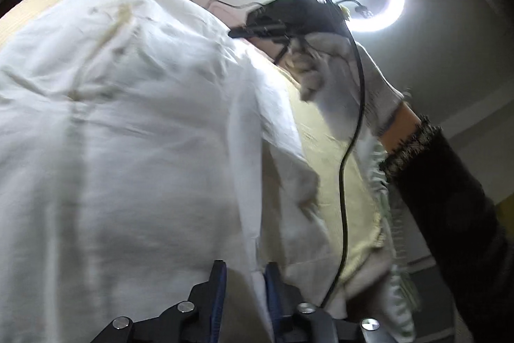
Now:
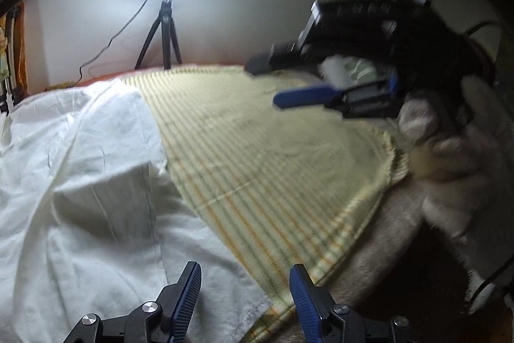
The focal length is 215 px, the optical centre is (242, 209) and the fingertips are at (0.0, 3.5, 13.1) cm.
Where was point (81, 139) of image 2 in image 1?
[253, 92]
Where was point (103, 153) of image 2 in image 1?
[270, 120]
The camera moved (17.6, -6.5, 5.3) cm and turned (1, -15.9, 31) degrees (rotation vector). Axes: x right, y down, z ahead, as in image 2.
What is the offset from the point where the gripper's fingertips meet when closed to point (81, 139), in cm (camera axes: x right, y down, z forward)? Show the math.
Same point in image 1: (253, 92)
Lens distortion: too large to triangulate
Depth ≈ 17.3 cm
Right of the camera ≈ -17.2 cm
Down from the camera ≈ -7.4 cm
Offset = (right, down, depth) - fingertips = (-17.2, -7.4, 17.3) - (0.0, 3.5, 13.1) = (-17.2, -10.9, 4.2) cm
Is that point where the fingertips would close? no
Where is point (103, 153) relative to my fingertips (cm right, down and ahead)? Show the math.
Same point in image 1: (270, 120)
Lens distortion: too large to triangulate
Depth ≈ 17.6 cm
Right of the camera ≈ -13.8 cm
Down from the camera ≈ -5.5 cm
Offset = (right, down, depth) - fingertips = (-13.8, -5.5, 17.6) - (0.0, 3.5, 13.1) = (-13.8, -9.0, 4.5) cm
Is that point where the fingertips would close? no
